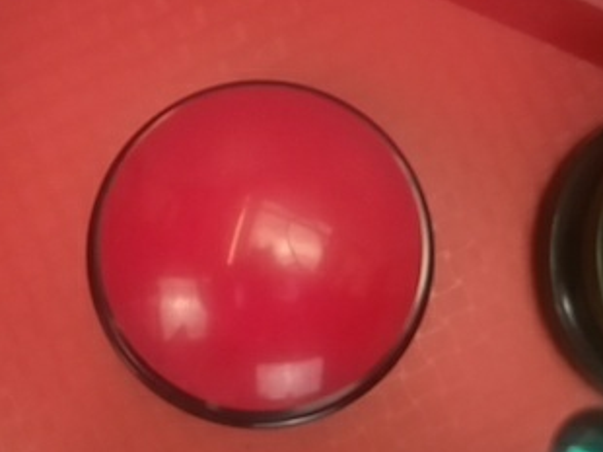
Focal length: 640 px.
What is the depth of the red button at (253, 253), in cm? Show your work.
Actual size ≈ 7.6 cm
Opposite edges: (90, 253), (428, 253)
Size in the image = 428 - 90 = 338 px
Distance = focal length × actual size / size in the image = 640 × 7.6 / 338 = 14.4 cm
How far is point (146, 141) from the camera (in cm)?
14.0
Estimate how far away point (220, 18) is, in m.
0.173
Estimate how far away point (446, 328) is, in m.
0.175
